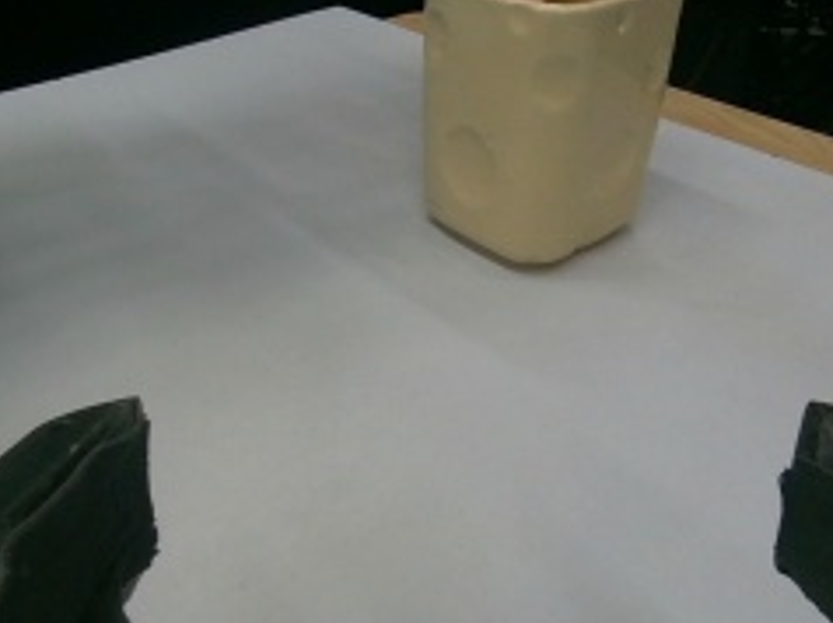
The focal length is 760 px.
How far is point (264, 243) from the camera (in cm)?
35.9
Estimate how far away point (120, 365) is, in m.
0.294
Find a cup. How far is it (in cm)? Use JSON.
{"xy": [544, 71], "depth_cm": 27.1}
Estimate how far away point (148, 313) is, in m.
0.318
